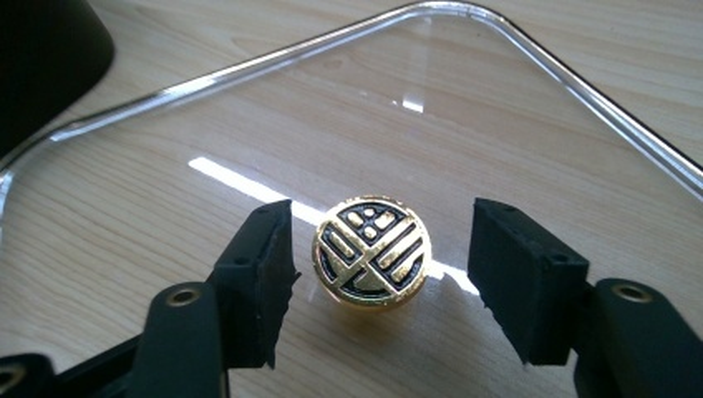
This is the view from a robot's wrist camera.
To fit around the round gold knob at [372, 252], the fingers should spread 32 millimetres.
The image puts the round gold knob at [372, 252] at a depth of 99 millimetres.
